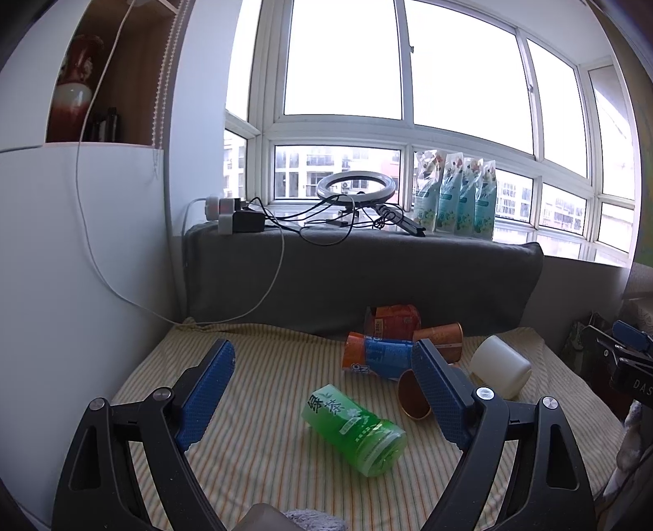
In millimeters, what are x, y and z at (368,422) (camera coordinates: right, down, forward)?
(42, 158, 219)

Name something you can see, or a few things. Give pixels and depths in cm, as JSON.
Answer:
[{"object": "white cup", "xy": [499, 365], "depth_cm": 29.4}, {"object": "orange carton", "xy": [394, 322], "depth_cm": 43.4}, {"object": "striped cloth", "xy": [262, 452], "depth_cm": 22.9}, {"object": "green tea bottle", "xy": [354, 430], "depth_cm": 21.4}]

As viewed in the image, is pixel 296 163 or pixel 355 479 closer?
pixel 355 479

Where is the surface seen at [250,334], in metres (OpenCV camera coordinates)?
(-0.154, 0.140, 0.487)

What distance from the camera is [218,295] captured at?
1.622 feet

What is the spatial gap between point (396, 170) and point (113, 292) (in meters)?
1.227

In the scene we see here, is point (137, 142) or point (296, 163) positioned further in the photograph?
point (296, 163)

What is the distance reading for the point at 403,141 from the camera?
3.543 feet

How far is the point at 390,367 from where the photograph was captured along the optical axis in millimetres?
336

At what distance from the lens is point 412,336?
16.38 inches

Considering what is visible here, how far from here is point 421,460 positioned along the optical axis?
0.215 meters

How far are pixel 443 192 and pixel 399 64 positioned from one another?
91.2 cm

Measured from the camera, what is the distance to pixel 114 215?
31.4cm

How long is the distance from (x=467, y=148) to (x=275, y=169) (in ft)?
3.242

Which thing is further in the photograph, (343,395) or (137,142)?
(137,142)

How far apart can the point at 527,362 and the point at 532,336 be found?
0.221 metres

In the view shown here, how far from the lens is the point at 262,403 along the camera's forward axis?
1.004ft

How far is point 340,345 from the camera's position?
475mm
